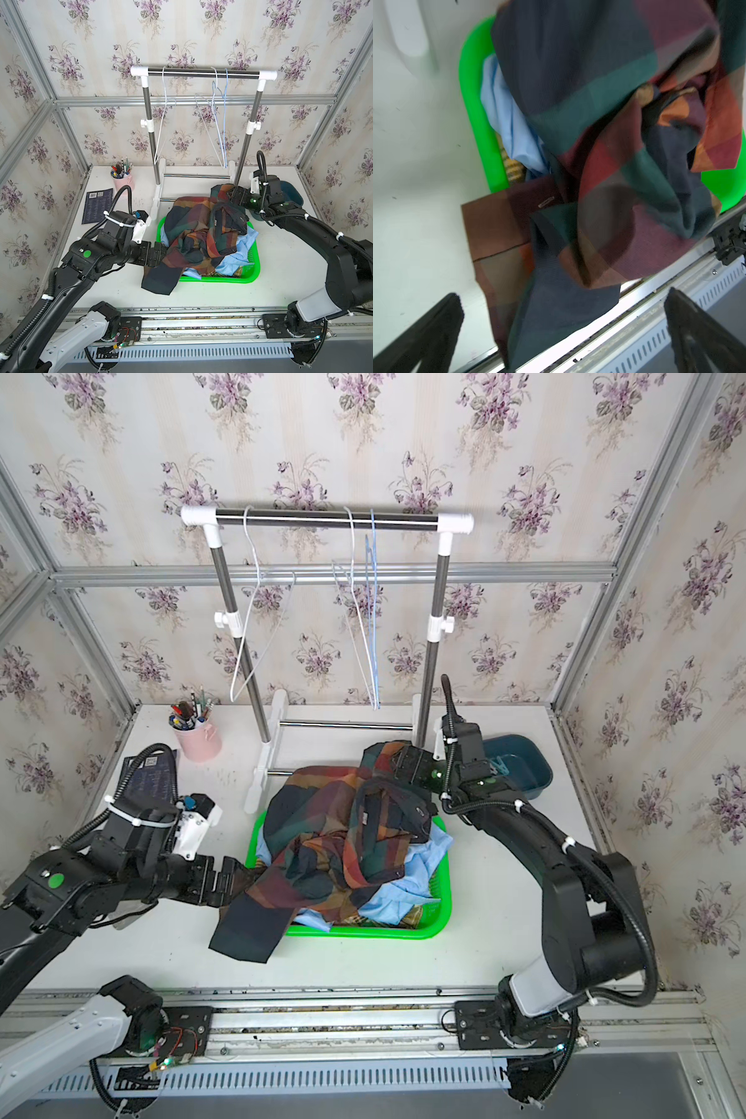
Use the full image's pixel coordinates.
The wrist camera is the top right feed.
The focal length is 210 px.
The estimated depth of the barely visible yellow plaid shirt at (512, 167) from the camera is 19.1 centimetres.
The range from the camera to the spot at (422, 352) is 7.2 centimetres.
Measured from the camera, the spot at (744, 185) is 30.3 centimetres away.
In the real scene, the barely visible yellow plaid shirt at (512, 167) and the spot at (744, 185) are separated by 33.7 centimetres, point to point.
